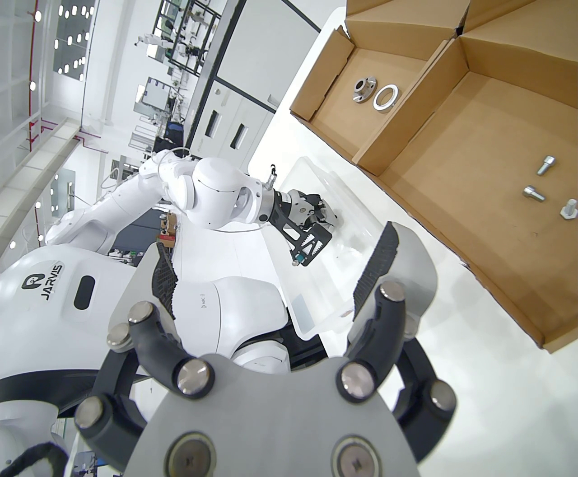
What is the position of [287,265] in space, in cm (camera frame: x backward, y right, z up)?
(-46.3, 2.2, -7.6)

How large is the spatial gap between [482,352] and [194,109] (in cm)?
116.6

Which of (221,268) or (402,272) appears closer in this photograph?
(402,272)

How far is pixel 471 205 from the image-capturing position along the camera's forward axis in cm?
26.6

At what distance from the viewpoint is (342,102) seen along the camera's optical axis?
0.511 metres

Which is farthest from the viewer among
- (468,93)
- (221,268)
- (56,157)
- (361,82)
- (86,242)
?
(56,157)

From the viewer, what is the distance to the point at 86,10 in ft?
12.086

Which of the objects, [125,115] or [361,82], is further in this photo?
[125,115]

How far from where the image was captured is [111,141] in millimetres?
5513

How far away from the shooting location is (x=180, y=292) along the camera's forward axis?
49.7 cm

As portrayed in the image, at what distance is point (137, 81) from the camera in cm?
463.3

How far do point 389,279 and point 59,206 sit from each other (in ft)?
25.410

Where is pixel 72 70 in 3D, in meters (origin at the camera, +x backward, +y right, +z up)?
(-4.399, -4.444, 3.533)

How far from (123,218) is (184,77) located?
4.968 meters

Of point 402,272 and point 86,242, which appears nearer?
point 402,272

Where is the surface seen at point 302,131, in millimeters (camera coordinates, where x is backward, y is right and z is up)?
(-630, 77, 292)

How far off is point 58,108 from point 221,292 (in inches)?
290.64

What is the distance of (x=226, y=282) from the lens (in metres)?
0.571

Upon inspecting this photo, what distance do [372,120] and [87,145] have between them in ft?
23.927

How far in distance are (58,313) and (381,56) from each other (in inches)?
30.09

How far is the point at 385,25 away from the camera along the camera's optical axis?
1.207 ft

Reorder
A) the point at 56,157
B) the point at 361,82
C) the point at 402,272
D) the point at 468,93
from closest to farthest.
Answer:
the point at 402,272
the point at 468,93
the point at 361,82
the point at 56,157

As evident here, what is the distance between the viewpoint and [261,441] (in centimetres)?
4.7
